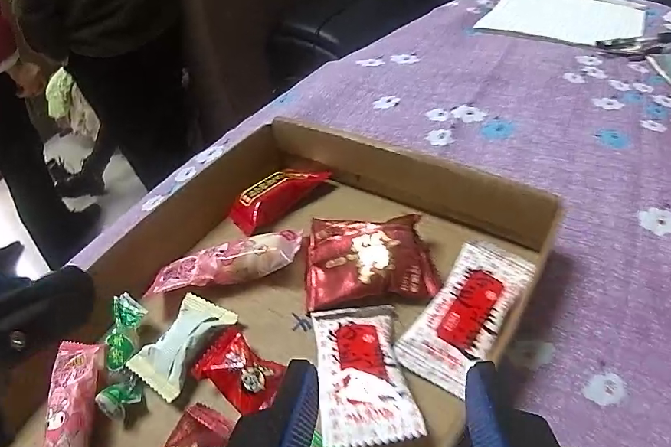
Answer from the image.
Prompt: In this gripper camera view, is the red foil packet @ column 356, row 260 too wide to fit between fingers that open to 0.091 m?
Response: No.

Prompt: Is the red label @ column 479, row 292 found to the left or right of the red foil packet in this wrist-cam image?
Response: Right.

